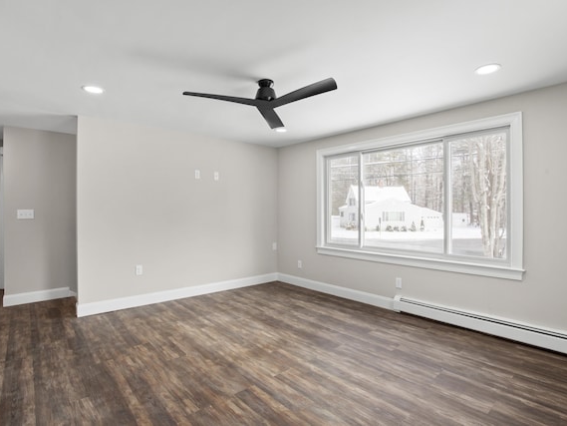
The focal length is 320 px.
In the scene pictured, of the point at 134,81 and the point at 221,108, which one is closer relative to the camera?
the point at 134,81

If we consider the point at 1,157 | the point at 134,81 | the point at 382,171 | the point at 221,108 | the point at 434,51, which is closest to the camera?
the point at 434,51

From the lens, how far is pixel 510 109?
3029 millimetres

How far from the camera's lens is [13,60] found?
7.83 ft

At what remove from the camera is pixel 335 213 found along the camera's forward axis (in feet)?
16.1

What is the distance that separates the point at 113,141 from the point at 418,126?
3.78 m

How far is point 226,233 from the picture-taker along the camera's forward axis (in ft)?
16.6

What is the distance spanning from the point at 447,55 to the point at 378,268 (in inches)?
105

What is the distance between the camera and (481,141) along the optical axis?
3.31 meters

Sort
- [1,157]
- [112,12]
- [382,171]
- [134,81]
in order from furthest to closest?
[1,157]
[382,171]
[134,81]
[112,12]

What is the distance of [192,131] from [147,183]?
38.1 inches

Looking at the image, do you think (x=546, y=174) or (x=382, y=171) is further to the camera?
(x=382, y=171)

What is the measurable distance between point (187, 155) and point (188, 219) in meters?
0.95

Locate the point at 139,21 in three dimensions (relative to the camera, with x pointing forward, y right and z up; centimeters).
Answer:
(189, -86, 114)

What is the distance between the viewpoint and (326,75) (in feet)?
8.56

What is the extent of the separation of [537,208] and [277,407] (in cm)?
286

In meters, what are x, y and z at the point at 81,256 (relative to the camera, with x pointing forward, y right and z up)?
(3.81, -2.41, -0.52)

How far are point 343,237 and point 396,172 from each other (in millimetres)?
1271

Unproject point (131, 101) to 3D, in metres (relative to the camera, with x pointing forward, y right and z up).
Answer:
(3.29, -1.57, 1.15)

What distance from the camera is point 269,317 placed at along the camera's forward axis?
372cm

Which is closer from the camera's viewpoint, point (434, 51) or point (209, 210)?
point (434, 51)

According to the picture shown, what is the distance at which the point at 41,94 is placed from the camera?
3.08 meters

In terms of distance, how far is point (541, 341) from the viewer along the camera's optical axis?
2.77 meters
